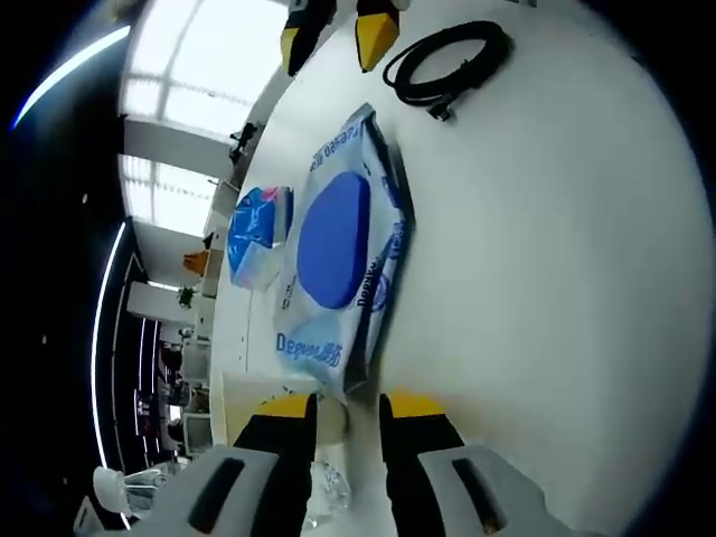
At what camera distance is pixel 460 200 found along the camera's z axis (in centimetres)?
11.8

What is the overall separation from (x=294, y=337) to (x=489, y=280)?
0.155m

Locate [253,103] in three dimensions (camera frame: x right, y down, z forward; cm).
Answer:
(-98.4, -176.9, 166.6)

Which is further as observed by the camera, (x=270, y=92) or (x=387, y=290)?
(x=270, y=92)

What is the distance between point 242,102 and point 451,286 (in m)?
2.593

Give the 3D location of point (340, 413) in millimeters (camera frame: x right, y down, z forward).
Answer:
(-9, 91, 148)

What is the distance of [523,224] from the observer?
0.087 metres

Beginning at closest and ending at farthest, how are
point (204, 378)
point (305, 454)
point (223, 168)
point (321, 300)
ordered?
point (305, 454)
point (321, 300)
point (204, 378)
point (223, 168)

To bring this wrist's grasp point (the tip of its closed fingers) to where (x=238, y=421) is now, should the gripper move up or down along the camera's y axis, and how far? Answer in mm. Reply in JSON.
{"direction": "down", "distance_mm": 26}

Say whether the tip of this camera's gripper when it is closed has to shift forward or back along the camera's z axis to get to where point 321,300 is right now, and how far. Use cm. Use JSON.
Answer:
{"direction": "forward", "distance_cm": 5.0}

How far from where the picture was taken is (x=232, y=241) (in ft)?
0.998

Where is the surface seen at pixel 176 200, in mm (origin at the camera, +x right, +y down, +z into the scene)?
(-2689, -1253, 2680)

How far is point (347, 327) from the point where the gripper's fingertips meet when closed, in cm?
3.1

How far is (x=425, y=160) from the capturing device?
0.468 ft

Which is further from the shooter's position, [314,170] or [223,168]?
[223,168]

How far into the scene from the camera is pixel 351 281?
15.7 cm

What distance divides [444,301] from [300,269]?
13.2 centimetres

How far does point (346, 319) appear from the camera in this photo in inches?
5.84

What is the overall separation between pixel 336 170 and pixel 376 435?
8.43 inches

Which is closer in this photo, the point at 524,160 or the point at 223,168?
the point at 524,160

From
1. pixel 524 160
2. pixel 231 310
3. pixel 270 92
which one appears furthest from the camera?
pixel 270 92

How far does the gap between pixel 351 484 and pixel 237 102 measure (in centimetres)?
267.9

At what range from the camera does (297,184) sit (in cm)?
34.3

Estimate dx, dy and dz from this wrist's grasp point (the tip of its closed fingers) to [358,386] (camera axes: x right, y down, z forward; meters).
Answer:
(0.006, 0.019, 0.025)

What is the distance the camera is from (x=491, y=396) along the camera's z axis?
8.3cm

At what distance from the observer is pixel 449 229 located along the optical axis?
12.1 cm

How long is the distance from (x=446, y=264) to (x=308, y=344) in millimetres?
116
